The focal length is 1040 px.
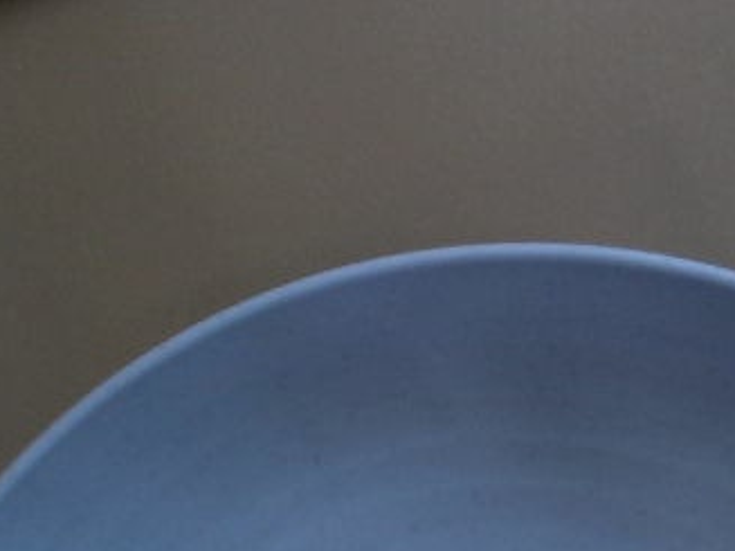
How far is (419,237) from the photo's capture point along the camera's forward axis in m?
0.202

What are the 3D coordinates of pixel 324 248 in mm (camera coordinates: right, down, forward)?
(-8, -5, 204)

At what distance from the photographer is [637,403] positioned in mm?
178

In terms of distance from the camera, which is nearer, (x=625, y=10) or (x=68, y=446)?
(x=68, y=446)

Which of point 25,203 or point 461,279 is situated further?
point 25,203

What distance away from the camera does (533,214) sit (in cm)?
20.1

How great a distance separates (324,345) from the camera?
174mm

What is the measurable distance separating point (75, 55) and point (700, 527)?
15.3 centimetres

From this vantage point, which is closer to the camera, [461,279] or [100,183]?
[461,279]

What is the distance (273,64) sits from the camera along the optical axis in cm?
21.3

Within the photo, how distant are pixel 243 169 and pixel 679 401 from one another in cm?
9.5

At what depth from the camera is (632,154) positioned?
20.1cm

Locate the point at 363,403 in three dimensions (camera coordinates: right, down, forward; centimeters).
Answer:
(-0.1, 2.2, 18.0)

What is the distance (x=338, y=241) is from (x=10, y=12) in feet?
0.282

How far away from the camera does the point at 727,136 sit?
0.657 feet

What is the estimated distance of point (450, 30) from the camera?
8.30 inches

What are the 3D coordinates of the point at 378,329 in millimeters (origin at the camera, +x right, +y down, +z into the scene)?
(2, 9, 174)

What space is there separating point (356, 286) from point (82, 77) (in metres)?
0.085

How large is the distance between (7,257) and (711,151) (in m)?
0.140

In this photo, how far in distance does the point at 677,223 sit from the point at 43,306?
12.5 centimetres

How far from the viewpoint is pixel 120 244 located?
0.685 feet
